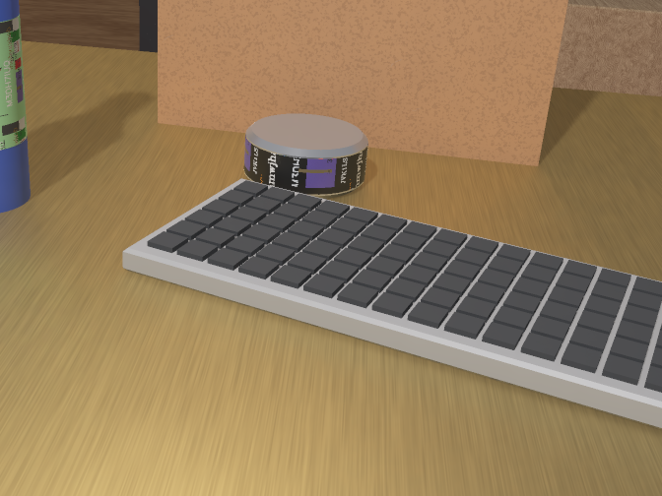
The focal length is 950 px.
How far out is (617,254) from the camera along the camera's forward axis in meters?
0.592

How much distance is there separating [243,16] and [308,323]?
31.6cm

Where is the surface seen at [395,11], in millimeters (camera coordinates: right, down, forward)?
(47, -173, 694)

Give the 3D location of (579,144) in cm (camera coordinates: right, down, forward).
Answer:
(20.7, -8.6, 78.8)

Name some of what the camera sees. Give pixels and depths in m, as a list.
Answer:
- can (306, 155): 0.618 m
- keyboard (481, 308): 0.477 m

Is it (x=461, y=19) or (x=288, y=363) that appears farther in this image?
(x=461, y=19)

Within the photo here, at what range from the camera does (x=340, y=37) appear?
70.7 centimetres

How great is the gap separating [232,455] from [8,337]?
13.8 centimetres

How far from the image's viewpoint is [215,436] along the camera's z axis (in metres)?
0.393

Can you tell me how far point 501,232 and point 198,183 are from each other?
20.6cm

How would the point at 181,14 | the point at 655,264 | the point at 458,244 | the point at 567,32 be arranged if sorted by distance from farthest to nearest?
the point at 567,32, the point at 181,14, the point at 655,264, the point at 458,244

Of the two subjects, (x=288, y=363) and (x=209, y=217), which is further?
(x=209, y=217)

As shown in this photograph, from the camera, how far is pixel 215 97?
738mm

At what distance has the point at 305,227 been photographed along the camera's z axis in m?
0.550

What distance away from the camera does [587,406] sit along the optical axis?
17.07 inches

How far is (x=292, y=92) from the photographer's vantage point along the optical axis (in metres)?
0.729

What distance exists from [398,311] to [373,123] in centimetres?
29.3

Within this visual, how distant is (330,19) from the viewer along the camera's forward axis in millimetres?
702
